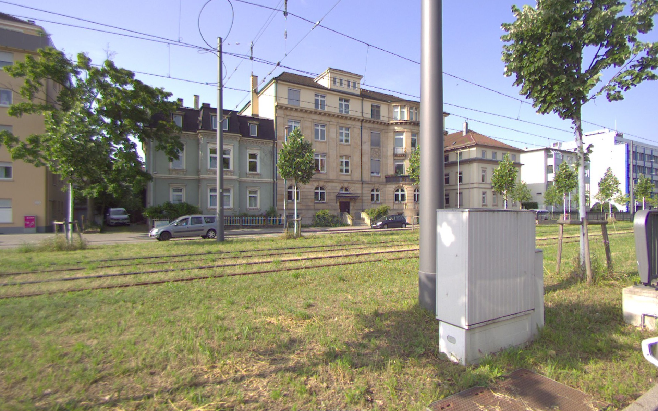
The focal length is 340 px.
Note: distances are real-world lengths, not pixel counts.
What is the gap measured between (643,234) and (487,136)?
6619cm

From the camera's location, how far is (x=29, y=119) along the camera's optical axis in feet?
88.4

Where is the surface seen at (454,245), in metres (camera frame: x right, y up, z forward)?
(1.16, -0.33, 3.17)

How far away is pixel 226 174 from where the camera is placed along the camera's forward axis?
114ft

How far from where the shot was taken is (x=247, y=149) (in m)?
37.3

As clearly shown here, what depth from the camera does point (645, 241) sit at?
182 inches

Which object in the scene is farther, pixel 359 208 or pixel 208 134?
pixel 359 208

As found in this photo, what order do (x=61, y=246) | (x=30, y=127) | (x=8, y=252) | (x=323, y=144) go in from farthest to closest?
(x=323, y=144)
(x=30, y=127)
(x=61, y=246)
(x=8, y=252)

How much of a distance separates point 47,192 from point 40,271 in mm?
26239

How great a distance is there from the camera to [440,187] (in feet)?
15.8

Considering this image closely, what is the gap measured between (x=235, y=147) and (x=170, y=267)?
28649 millimetres

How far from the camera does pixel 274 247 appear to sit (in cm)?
1289

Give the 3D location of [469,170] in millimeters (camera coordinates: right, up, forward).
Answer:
(23528, 6215, 57480)

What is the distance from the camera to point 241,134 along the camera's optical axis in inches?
1447

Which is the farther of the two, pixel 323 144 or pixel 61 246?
pixel 323 144

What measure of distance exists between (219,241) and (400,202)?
34.1 metres

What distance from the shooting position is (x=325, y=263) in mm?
8942

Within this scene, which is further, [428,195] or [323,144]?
[323,144]

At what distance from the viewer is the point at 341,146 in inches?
1714

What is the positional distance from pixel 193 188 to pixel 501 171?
2918cm

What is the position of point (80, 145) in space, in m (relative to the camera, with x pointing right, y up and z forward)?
(-9.90, 2.38, 13.31)

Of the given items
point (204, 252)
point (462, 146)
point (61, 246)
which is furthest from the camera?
point (462, 146)

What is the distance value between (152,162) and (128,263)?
26817 millimetres
